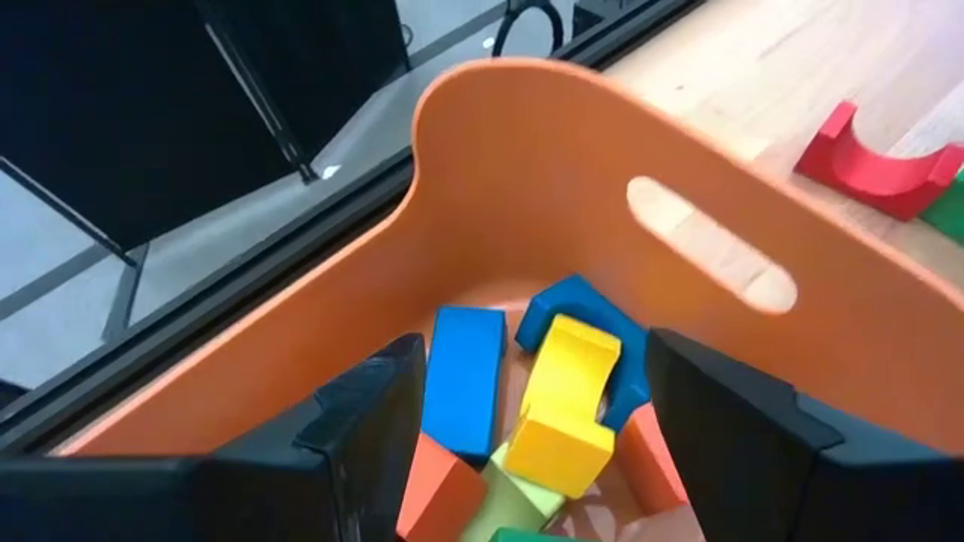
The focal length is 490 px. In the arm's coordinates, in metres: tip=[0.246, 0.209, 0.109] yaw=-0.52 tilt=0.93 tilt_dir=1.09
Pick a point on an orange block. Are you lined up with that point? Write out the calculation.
Orange block: at (643, 459)
Spot straight below the gripper: (527, 437)
Offset right in the picture ~ 0.038 m
Offset up in the picture ~ -0.007 m
Picture right, in the arm's axes = (cos(yaw), sin(yaw)) = (cos(-0.52), sin(-0.52)) = (0.868, -0.497)
Picture up, in the arm's axes = (-sin(yaw), cos(yaw)) = (0.497, 0.868)
Move = offset right * picture right + offset up * picture up = 0.038 * (0.868, -0.497) + (-0.007) * (0.497, 0.868) = (0.030, -0.025) m
New position = tip + move = (0.246, 0.209) + (0.030, -0.025) = (0.276, 0.184) m
Distance to move = sqrt(0.030**2 + (-0.025)**2) = 0.039 m
Lined up (within 0.02 m)? 0.039 >= 0.02, so no
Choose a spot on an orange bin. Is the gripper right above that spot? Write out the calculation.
Orange bin: at (536, 140)
Spot straight below the gripper: (527, 437)
Offset right in the picture ~ 0.007 m
Offset up in the picture ~ 0.089 m
Picture right, in the arm's axes = (cos(yaw), sin(yaw)) = (cos(-0.52), sin(-0.52)) = (0.868, -0.497)
Picture up, in the arm's axes = (-sin(yaw), cos(yaw)) = (0.497, 0.868)
Move = offset right * picture right + offset up * picture up = 0.007 * (0.868, -0.497) + 0.089 * (0.497, 0.868) = (0.050, 0.074) m
New position = tip + move = (0.246, 0.209) + (0.050, 0.074) = (0.296, 0.283) m
Distance to move = sqrt(0.050**2 + 0.074**2) = 0.089 m
Lined up (within 0.02 m)? 0.089 >= 0.02, so no
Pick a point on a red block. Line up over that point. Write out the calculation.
Red block: at (898, 185)
Spot straight below the gripper: (527, 437)
Offset right in the picture ~ 0.192 m
Offset up in the picture ~ 0.126 m
Picture right, in the arm's axes = (cos(yaw), sin(yaw)) = (cos(-0.52), sin(-0.52)) = (0.868, -0.497)
Picture up, in the arm's axes = (-sin(yaw), cos(yaw)) = (0.497, 0.868)
Move = offset right * picture right + offset up * picture up = 0.192 * (0.868, -0.497) + 0.126 * (0.497, 0.868) = (0.229, 0.014) m
New position = tip + move = (0.246, 0.209) + (0.229, 0.014) = (0.475, 0.223) m
Distance to move = sqrt(0.229**2 + 0.014**2) = 0.229 m
Lined up before the move (within 0.02 m)? 0.229 >= 0.02, so no
